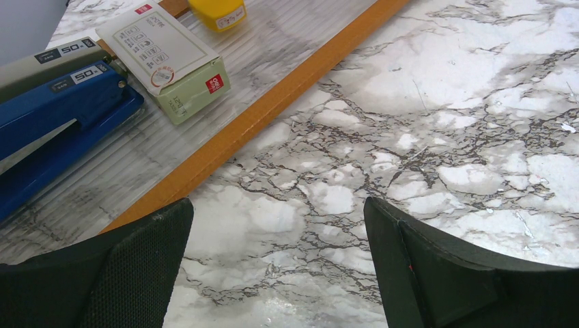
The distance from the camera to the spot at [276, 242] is 8 in.
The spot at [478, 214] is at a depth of 7 in.
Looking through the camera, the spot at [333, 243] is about 7 in away.
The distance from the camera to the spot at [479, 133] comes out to 8 in.
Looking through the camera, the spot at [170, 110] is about 8 in away.
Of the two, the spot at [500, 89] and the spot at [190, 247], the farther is the spot at [500, 89].
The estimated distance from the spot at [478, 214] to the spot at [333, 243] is 4 in.
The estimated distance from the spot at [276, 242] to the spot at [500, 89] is 8 in.
